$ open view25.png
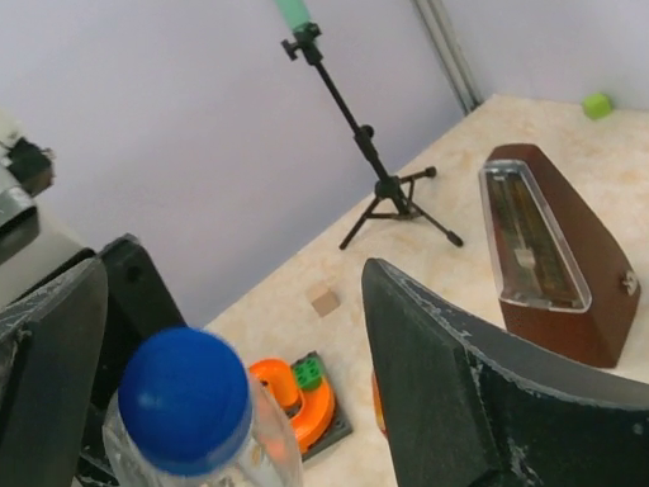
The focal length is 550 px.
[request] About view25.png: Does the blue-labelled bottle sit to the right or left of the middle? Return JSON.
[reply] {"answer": "left"}
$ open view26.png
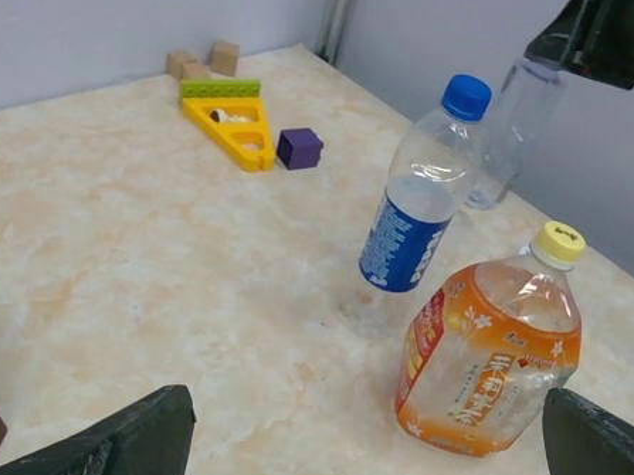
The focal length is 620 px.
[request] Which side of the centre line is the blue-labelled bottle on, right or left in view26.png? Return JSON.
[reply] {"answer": "right"}
